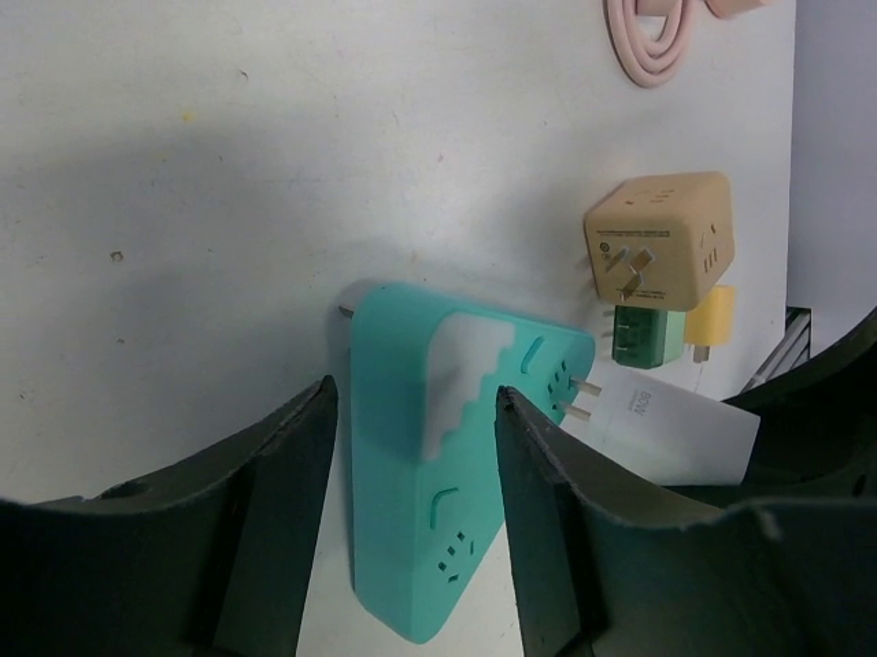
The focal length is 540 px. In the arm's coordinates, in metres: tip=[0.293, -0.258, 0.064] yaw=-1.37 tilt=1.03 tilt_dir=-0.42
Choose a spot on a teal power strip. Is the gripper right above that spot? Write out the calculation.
Teal power strip: pixel (433, 355)
Where the gripper would land: (375, 385)
Offset right in the picture ≈ 0.010 m
Offset up in the picture ≈ 0.010 m
Picture right, in the arm's axes = (cos(yaw), sin(yaw)) = (cos(-1.37), sin(-1.37)) = (0.199, -0.980)
Picture up, in the arm's axes = (-sin(yaw), cos(yaw)) = (0.980, 0.199)
Move = offset right * picture right + offset up * picture up = 0.010 * (0.199, -0.980) + 0.010 * (0.980, 0.199) = (0.012, -0.008) m
Target = tip + move = (0.293, -0.258) + (0.012, -0.008) = (0.305, -0.266) m
Length of the move = sqrt(0.012^2 + (-0.008)^2) = 0.014 m
Lined up (within 0.02 m)? 0.014 < 0.02, so yes
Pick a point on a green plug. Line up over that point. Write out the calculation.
Green plug: pixel (647, 336)
Where the gripper would land: (375, 385)
Offset right in the picture ≈ 0.208 m
Offset up in the picture ≈ -0.002 m
Picture right, in the arm's axes = (cos(yaw), sin(yaw)) = (cos(-1.37), sin(-1.37)) = (0.199, -0.980)
Picture up, in the arm's axes = (-sin(yaw), cos(yaw)) = (0.980, 0.199)
Move = offset right * picture right + offset up * picture up = 0.208 * (0.199, -0.980) + (-0.002) * (0.980, 0.199) = (0.039, -0.204) m
Target = tip + move = (0.293, -0.258) + (0.039, -0.204) = (0.332, -0.462) m
Length of the move = sqrt(0.039^2 + (-0.204)^2) = 0.208 m
Lined up to begin with (within 0.02 m)? 0.208 >= 0.02, so no
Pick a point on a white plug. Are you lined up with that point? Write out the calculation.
White plug: pixel (672, 434)
Where the gripper would land: (375, 385)
Offset right in the picture ≈ 0.096 m
Offset up in the picture ≈ -0.024 m
Picture right, in the arm's axes = (cos(yaw), sin(yaw)) = (cos(-1.37), sin(-1.37)) = (0.199, -0.980)
Picture up, in the arm's axes = (-sin(yaw), cos(yaw)) = (0.980, 0.199)
Move = offset right * picture right + offset up * picture up = 0.096 * (0.199, -0.980) + (-0.024) * (0.980, 0.199) = (-0.004, -0.099) m
Target = tip + move = (0.293, -0.258) + (-0.004, -0.099) = (0.289, -0.357) m
Length of the move = sqrt((-0.004)^2 + (-0.099)^2) = 0.099 m
Lined up (within 0.02 m)? 0.099 >= 0.02, so no
